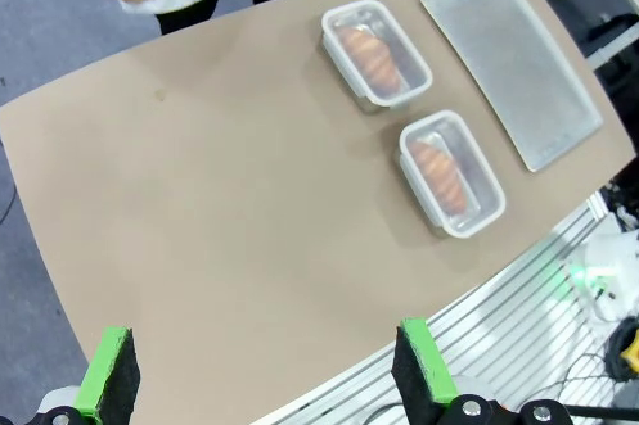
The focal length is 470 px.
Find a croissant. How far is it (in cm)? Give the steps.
Position in the image: (439, 167)
Edge pixels: (425, 142), (463, 212)
Span in the image = sqrt((463 - 425)**2 + (212 - 142)**2) = 80 px
True span ~ 13.1 cm
Depth = focal length * true span / span in the image = 470 * 13.1 / 80 = 77.0 cm
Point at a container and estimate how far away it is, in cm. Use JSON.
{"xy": [376, 58], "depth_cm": 77.4}
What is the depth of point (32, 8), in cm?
166.3
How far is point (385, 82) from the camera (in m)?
0.77
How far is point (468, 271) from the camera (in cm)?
70.8
